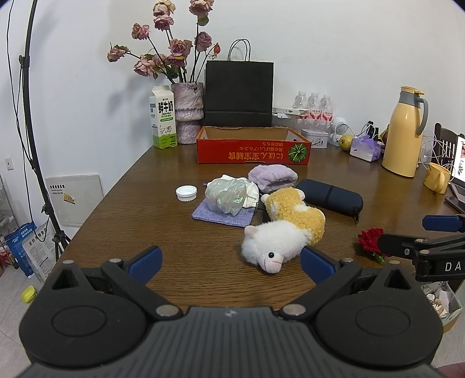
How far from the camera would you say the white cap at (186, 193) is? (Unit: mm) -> about 408 mm
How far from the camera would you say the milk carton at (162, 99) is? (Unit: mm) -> about 692 mm
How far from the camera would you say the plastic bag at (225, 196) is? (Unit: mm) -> about 339 mm
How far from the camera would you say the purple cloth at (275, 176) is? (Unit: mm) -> about 409 mm
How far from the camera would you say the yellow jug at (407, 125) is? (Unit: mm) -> about 516 mm
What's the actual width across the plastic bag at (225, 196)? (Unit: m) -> about 0.066 m
